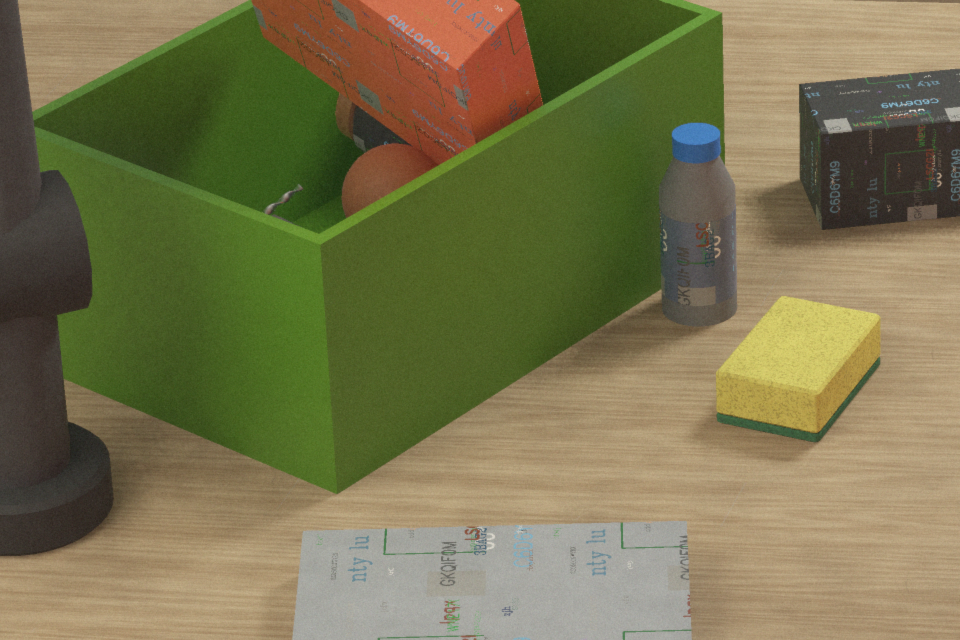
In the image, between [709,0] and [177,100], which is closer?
[177,100]

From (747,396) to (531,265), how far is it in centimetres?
16.1

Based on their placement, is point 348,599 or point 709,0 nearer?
point 348,599

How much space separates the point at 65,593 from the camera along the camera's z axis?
2.59 m

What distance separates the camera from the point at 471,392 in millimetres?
2743

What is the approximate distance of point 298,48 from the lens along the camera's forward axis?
281.1 cm

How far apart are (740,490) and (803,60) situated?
1.894 ft

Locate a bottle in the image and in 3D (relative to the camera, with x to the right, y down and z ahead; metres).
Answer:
(697, 230), at (0.136, -0.056, 2.793)

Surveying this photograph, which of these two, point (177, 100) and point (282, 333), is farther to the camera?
point (177, 100)

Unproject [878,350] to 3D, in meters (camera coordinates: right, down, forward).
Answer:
(0.247, 0.019, 2.765)

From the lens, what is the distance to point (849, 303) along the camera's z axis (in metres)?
2.84

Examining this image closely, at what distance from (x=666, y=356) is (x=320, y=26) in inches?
11.80

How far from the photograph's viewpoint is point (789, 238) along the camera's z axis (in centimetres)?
292.3

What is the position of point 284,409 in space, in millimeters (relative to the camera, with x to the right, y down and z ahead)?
(-117, 53, 2669)

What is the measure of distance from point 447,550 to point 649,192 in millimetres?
365

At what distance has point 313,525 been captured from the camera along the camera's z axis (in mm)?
2639

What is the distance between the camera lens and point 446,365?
2.71 metres

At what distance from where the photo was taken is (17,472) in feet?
8.59
